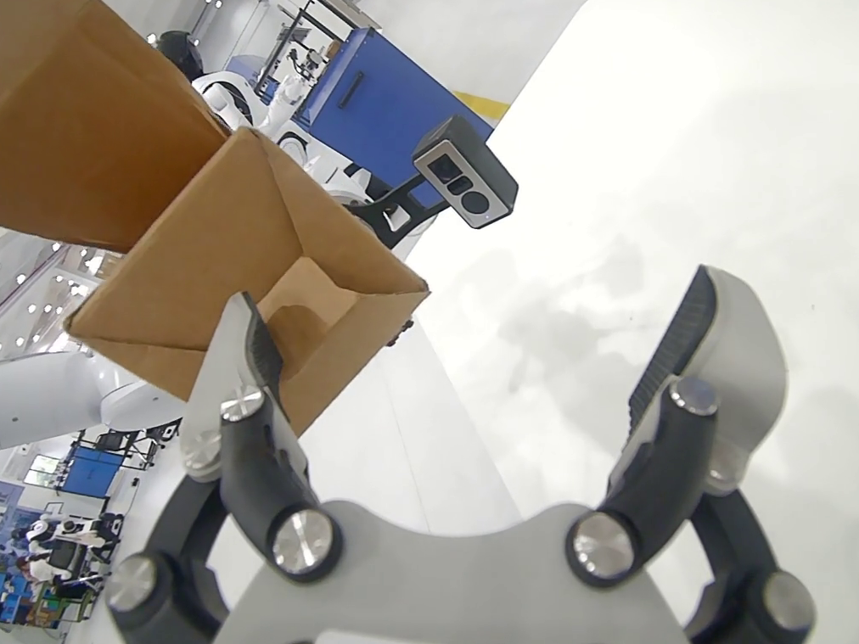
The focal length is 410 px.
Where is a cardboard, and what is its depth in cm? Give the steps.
Position in the image: (253, 226)
Edge pixels: (154, 223), (340, 390)
Span in the image = sqrt((340 - 154)**2 + (390 - 223)**2) = 250 px
Real span ~ 8.4 cm
Depth = focal length * real span / span in the image = 410 * 8.4 / 250 = 13.8 cm
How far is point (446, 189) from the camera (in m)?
0.26
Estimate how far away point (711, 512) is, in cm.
7.3
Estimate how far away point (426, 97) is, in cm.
146.4
